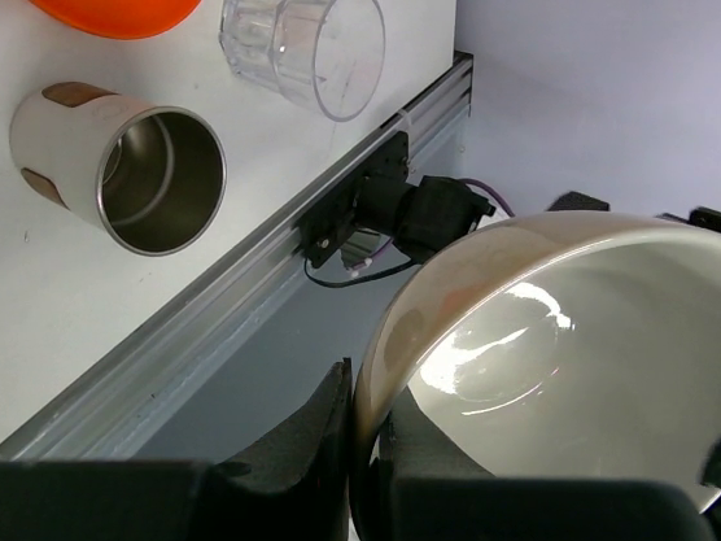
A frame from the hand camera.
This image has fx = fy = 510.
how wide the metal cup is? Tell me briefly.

The width across the metal cup works out to 6.5 cm.

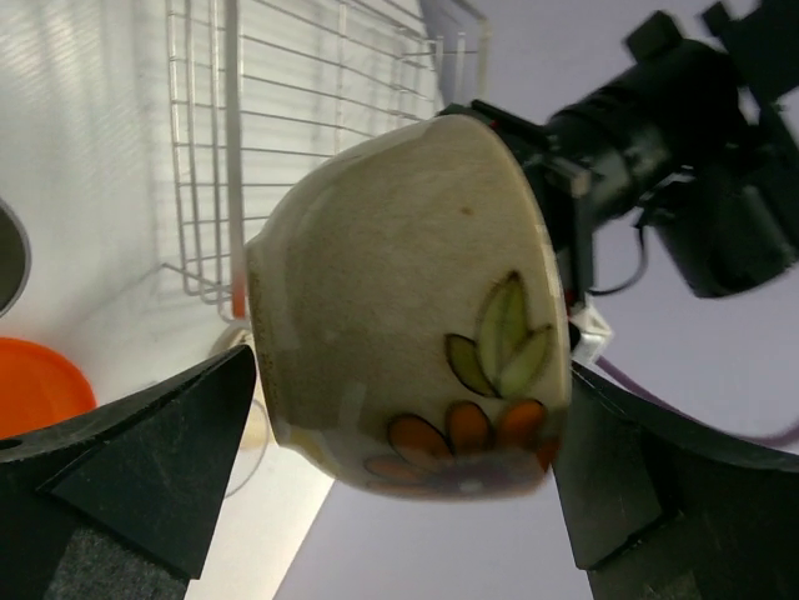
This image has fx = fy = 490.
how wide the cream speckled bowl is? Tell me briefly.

The width across the cream speckled bowl works out to 7.2 cm.

